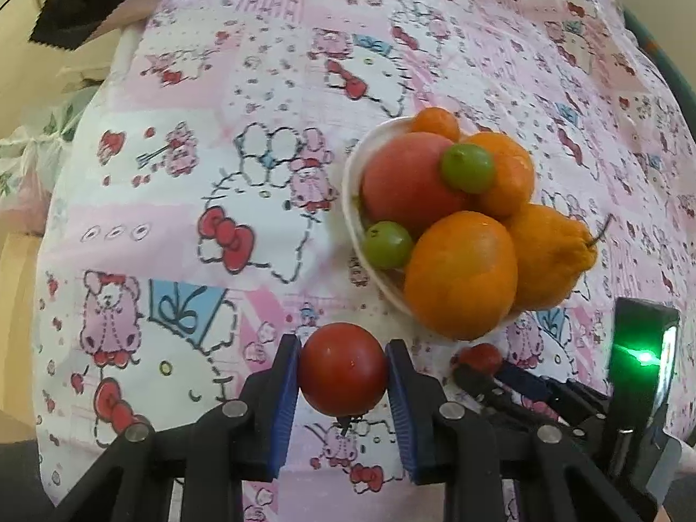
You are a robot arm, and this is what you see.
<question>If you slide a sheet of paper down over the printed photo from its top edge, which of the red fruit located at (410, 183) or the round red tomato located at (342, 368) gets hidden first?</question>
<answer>The red fruit</answer>
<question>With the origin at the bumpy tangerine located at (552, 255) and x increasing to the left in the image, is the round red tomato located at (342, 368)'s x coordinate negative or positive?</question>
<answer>Positive</answer>
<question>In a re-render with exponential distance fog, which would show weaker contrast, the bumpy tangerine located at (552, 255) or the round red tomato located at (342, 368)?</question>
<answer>The bumpy tangerine</answer>
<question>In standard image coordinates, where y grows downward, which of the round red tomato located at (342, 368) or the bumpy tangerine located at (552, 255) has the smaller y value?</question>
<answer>The bumpy tangerine</answer>
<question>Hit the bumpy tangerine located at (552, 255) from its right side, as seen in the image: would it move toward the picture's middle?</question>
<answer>Yes</answer>
